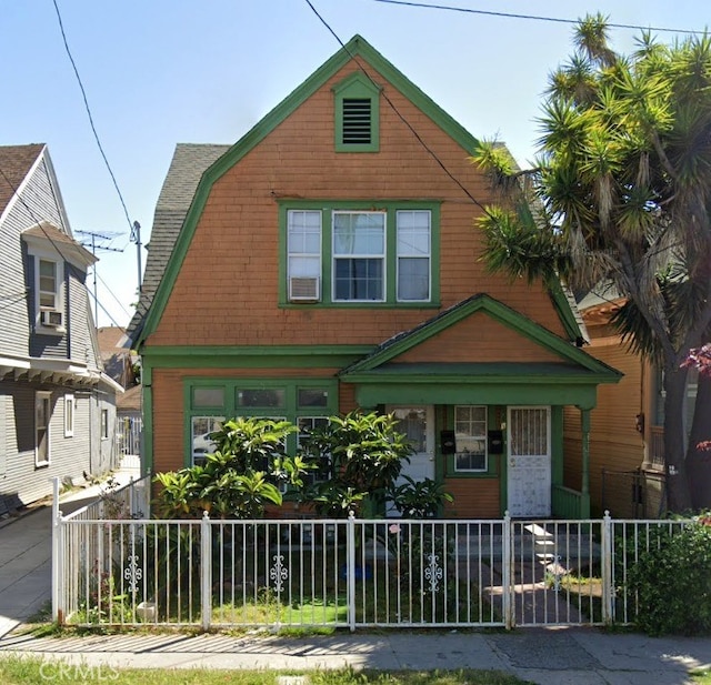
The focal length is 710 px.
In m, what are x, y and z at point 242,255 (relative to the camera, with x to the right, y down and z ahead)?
(-1.94, -1.49, 12.21)

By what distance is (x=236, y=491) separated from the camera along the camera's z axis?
808cm

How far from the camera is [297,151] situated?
12273 millimetres

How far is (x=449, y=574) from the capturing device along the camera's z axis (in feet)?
27.4

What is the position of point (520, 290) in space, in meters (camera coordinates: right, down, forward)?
(2.89, -0.91, 12.41)

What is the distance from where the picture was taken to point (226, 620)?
7.54 m

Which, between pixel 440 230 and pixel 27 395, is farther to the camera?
pixel 27 395

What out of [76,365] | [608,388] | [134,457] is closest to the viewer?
[608,388]

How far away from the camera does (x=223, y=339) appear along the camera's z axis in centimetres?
1210

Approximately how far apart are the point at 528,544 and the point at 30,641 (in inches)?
284

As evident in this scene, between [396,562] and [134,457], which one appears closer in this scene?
[396,562]

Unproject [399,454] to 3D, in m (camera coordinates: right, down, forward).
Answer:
(0.54, 1.38, 8.69)

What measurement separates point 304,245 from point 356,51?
11.4ft

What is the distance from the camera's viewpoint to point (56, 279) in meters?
17.6

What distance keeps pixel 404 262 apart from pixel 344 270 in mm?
1063

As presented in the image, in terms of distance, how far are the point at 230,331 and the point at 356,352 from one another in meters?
2.18

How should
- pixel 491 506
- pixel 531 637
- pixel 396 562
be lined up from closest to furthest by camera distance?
pixel 531 637, pixel 396 562, pixel 491 506

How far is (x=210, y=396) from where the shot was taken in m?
12.3

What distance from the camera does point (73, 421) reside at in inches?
827

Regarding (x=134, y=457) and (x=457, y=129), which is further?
(x=134, y=457)

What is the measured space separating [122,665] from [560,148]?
7689mm

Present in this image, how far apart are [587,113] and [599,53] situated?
2217 millimetres

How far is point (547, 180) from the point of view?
30.7ft
